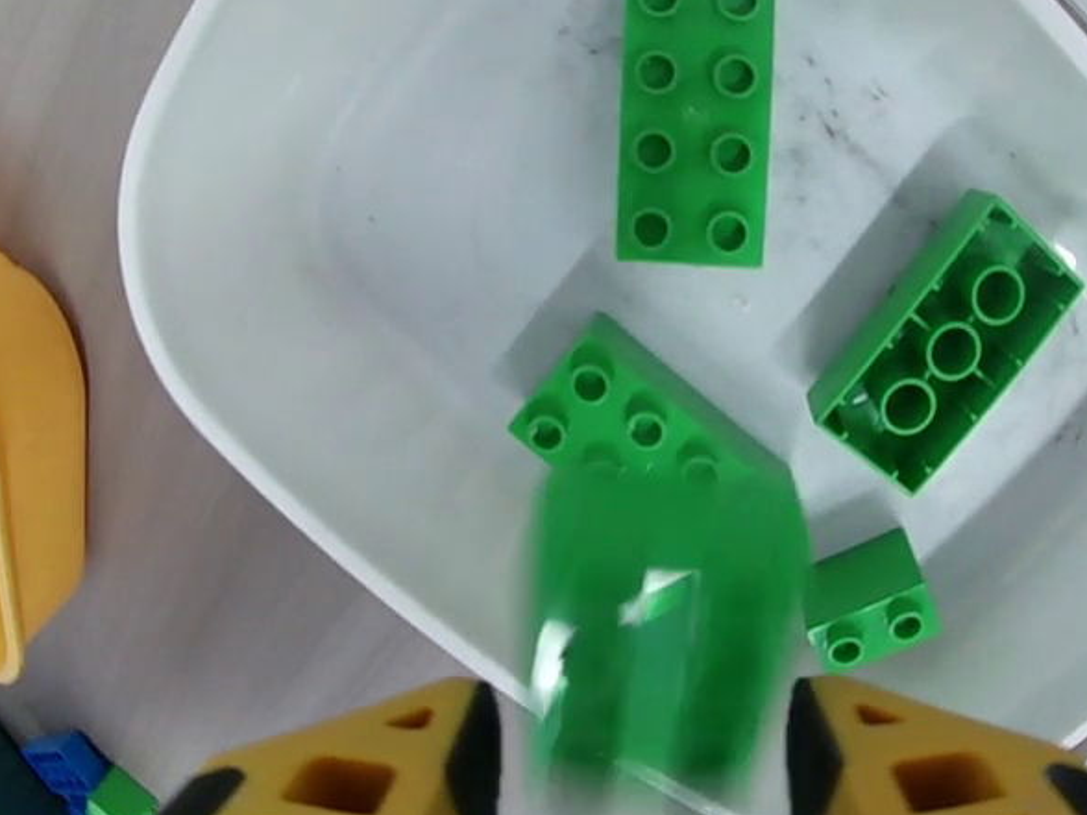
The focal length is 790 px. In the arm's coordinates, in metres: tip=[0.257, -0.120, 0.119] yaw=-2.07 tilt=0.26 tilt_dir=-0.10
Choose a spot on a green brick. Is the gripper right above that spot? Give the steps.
Green brick: pixel (869, 605)
Going straight down, the gripper lands at: (706, 470)
Gap right in the image ≈ 0.040 m
Gap up in the image ≈ -0.036 m
Image right, in the arm's axes = (cos(yaw), sin(yaw)) = (cos(-2.07), sin(-2.07)) = (-0.479, -0.878)
Image up, in the arm's axes = (-sin(yaw), cos(yaw)) = (0.878, -0.479)
Move = gap right * image right + gap up * image up = 0.040 * (-0.479, -0.878) + (-0.036) * (0.878, -0.479) = (-0.051, -0.018) m
New position = tip + move = (0.257, -0.120) + (-0.051, -0.018) = (0.206, -0.138) m
Distance to move = sqrt((-0.051)^2 + (-0.018)^2) = 0.054 m
Lined up (within 0.02 m)? 0.054 >= 0.02, so no
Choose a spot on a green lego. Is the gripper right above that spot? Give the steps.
Green lego: pixel (699, 23)
Going straight down, the gripper lands at: (706, 470)
Gap right in the image ≈ -0.002 m
Gap up in the image ≈ 0.093 m
Image right, in the arm's axes = (cos(yaw), sin(yaw)) = (cos(-2.07), sin(-2.07)) = (-0.479, -0.878)
Image up, in the arm's axes = (-sin(yaw), cos(yaw)) = (0.878, -0.479)
Move = gap right * image right + gap up * image up = -0.002 * (-0.479, -0.878) + 0.093 * (0.878, -0.479) = (0.083, -0.043) m
New position = tip + move = (0.257, -0.120) + (0.083, -0.043) = (0.340, -0.163) m
Distance to move = sqrt(0.083^2 + (-0.043)^2) = 0.093 m
Lined up (within 0.02 m)? 0.093 >= 0.02, so no
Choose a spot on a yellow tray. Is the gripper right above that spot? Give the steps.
Yellow tray: pixel (2, 366)
Going straight down, the gripper lands at: (706, 470)
Gap right in the image ≈ -0.201 m
Gap up in the image ≈ 0.021 m
Image right, in the arm's axes = (cos(yaw), sin(yaw)) = (cos(-2.07), sin(-2.07)) = (-0.479, -0.878)
Image up, in the arm's axes = (-sin(yaw), cos(yaw)) = (0.878, -0.479)
Move = gap right * image right + gap up * image up = -0.201 * (-0.479, -0.878) + 0.021 * (0.878, -0.479) = (0.115, 0.166) m
New position = tip + move = (0.257, -0.120) + (0.115, 0.166) = (0.372, 0.046) m
Distance to move = sqrt(0.115^2 + 0.166^2) = 0.202 m
Lined up (within 0.02 m)? 0.202 >= 0.02, so no
